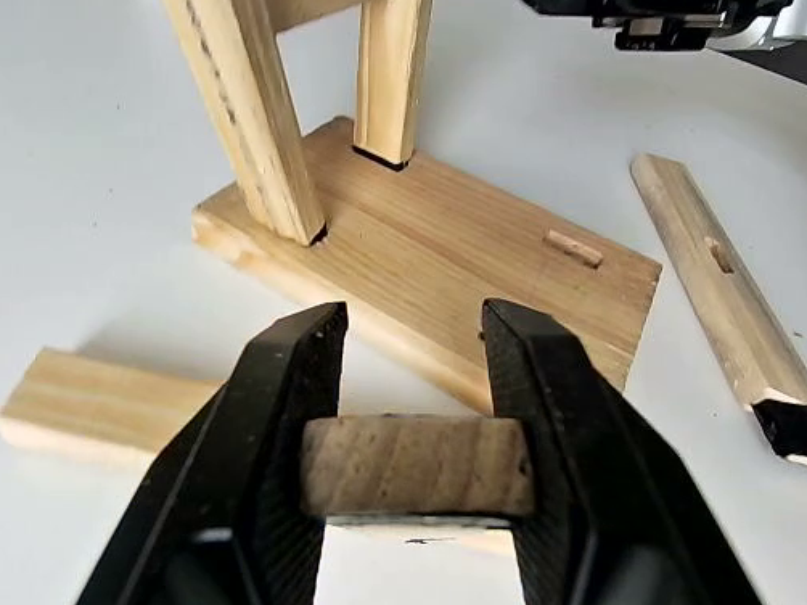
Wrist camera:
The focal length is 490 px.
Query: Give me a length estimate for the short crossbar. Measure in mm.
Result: 31
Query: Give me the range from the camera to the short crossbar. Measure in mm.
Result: 66
